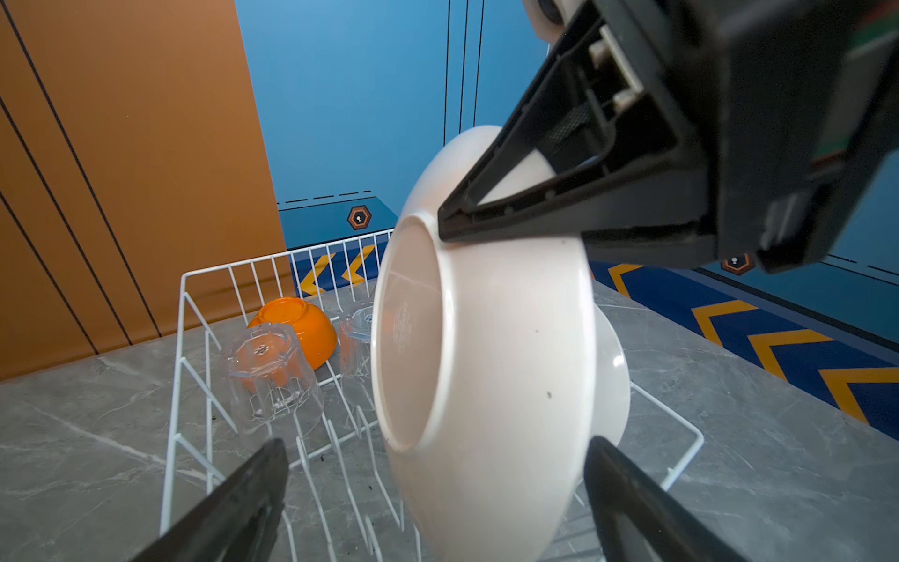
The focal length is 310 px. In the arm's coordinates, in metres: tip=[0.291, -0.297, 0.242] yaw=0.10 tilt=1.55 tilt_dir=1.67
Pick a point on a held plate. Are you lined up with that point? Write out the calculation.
Held plate: at (511, 350)
Where the gripper would land if lowered vertically: (428, 542)
Gap right in the image ≈ 0.022 m
Gap up in the image ≈ 0.016 m
Image right, in the arm's axes = (cos(yaw), sin(yaw)) = (cos(0.10), sin(0.10)) = (0.995, 0.100)
Image up, in the arm's axes = (-sin(yaw), cos(yaw)) = (-0.100, 0.995)
Move = gap right · image right + gap up · image up = 0.022 · (0.995, 0.100) + 0.016 · (-0.100, 0.995) = (0.020, 0.018) m
Goal = tip + move = (0.291, -0.297) + (0.020, 0.018) = (0.311, -0.279) m
Length of the move = √(0.020² + 0.018²) = 0.027 m
Lined up (within 0.02 m)? 0.027 ≥ 0.02, so no
